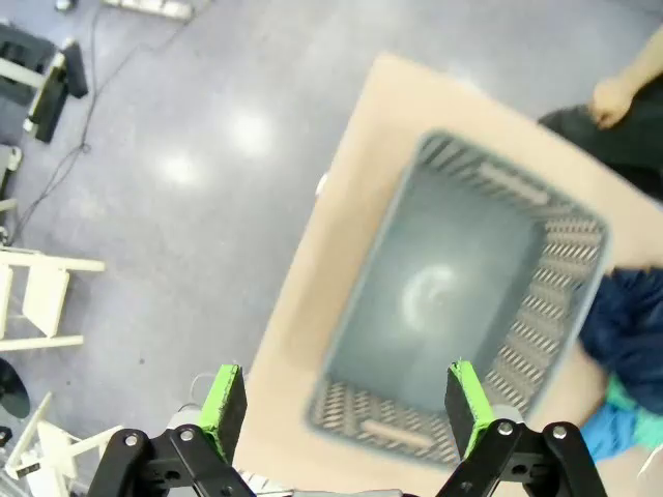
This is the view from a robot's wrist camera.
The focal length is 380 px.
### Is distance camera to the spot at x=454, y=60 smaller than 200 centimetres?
yep

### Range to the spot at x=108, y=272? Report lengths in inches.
Its depth is about 52.6 inches.

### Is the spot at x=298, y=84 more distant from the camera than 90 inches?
nope

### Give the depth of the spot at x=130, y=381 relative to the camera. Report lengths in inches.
Its depth is about 53.7 inches.

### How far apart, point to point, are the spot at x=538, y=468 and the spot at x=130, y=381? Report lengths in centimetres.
Around 164.2 centimetres.

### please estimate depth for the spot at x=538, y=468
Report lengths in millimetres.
Maybe 81 millimetres.

